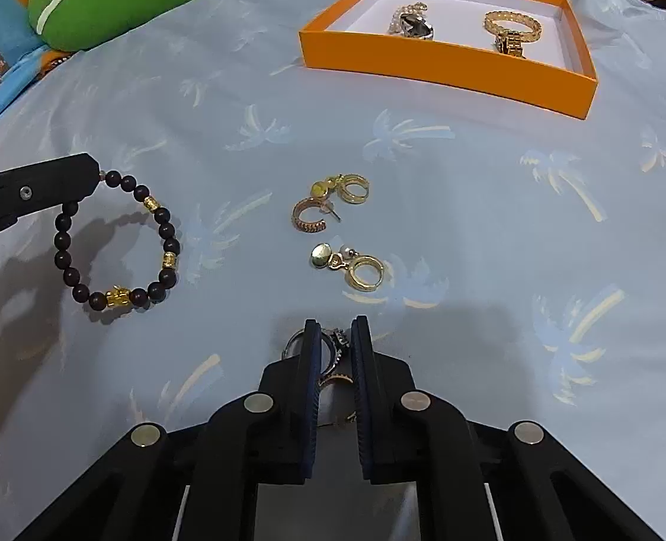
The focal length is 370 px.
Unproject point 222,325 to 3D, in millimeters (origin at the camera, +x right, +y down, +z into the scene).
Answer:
(-43, 22, 139)

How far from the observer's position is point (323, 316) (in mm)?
136

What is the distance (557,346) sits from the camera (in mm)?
116

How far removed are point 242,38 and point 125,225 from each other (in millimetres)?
235

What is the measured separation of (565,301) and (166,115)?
0.897ft

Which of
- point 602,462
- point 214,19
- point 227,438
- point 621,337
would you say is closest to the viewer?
point 227,438

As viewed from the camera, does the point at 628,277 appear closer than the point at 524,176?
Yes

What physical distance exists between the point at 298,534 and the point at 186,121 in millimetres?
244

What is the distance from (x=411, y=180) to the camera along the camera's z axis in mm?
168

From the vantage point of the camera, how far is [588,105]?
17.2 cm

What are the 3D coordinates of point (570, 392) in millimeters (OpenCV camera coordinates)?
(84, 45, 106)

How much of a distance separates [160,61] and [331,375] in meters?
0.355

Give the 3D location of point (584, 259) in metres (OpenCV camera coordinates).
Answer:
(0.109, -0.003, 0.132)

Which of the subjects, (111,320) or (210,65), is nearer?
(111,320)

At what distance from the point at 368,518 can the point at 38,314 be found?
0.187m

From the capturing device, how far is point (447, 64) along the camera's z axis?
0.649ft

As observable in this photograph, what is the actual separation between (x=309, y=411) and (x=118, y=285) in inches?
4.89

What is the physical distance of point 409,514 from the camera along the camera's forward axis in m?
0.095

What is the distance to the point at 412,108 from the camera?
19.9cm

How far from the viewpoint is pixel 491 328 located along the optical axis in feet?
0.408

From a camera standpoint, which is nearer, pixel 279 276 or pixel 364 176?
pixel 279 276

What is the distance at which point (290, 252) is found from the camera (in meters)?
0.154

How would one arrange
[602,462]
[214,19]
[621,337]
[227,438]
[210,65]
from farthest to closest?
1. [214,19]
2. [210,65]
3. [621,337]
4. [602,462]
5. [227,438]
